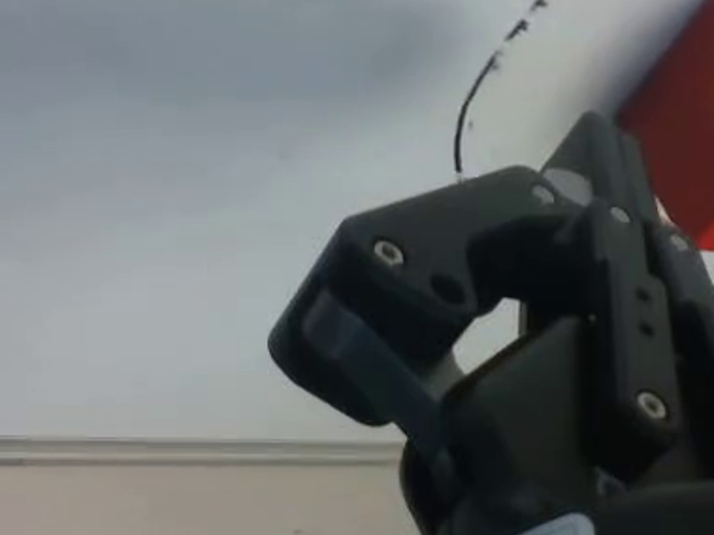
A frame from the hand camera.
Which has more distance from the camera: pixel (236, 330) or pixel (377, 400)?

pixel (236, 330)

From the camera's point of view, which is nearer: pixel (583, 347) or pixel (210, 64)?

pixel (583, 347)

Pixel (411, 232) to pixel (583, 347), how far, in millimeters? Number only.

28

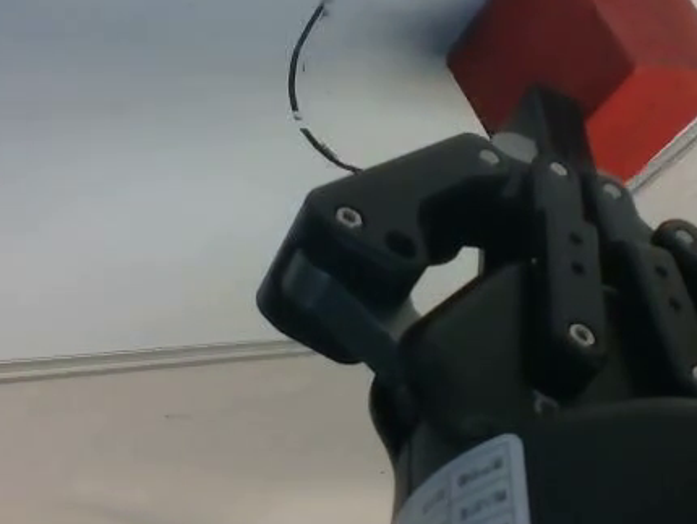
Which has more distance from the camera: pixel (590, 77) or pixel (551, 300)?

pixel (590, 77)

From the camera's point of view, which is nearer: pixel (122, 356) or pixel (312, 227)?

pixel (312, 227)

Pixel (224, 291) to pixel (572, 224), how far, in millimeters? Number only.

245

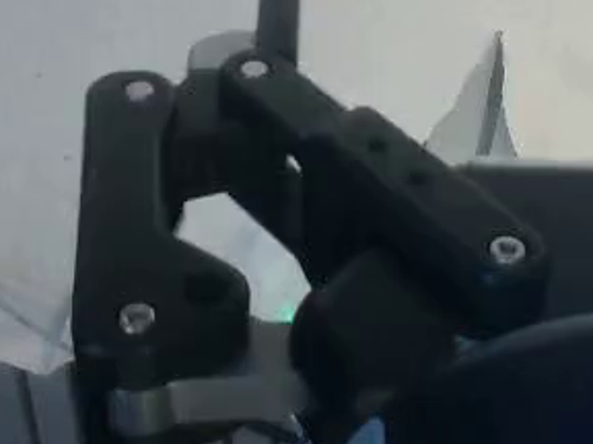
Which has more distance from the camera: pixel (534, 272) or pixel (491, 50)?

pixel (491, 50)

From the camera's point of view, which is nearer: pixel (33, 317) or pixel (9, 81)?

pixel (9, 81)

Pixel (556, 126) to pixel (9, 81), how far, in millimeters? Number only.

330

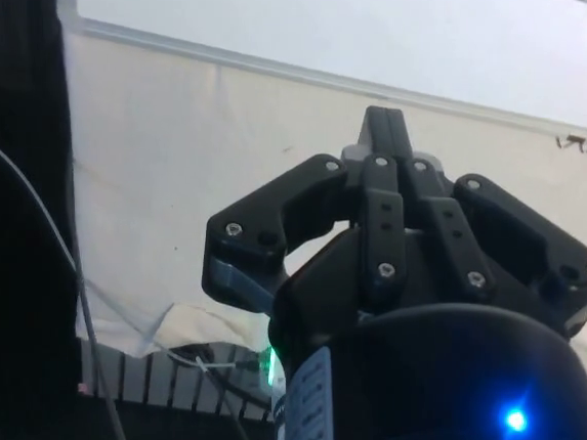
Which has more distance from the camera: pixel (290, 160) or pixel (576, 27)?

pixel (290, 160)

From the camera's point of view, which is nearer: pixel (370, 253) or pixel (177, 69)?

pixel (370, 253)

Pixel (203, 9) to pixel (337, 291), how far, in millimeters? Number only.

489

